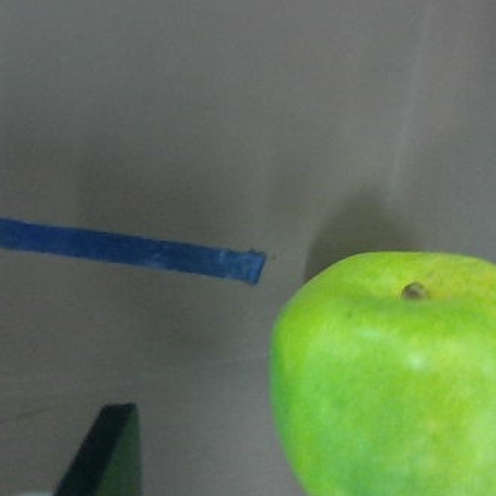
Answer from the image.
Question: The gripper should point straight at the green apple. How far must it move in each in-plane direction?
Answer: Right by 0.016 m and up by 0.008 m.

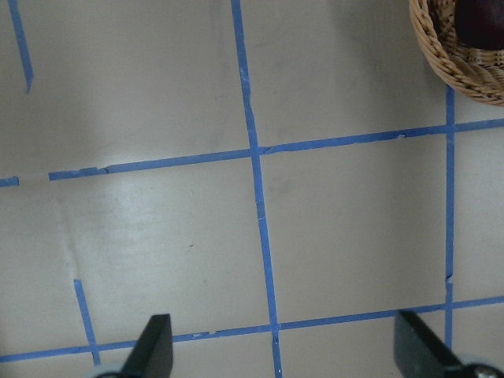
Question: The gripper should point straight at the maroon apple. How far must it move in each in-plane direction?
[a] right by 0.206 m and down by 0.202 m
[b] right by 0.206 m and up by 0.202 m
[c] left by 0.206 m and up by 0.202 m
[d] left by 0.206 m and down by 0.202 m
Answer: [b] right by 0.206 m and up by 0.202 m

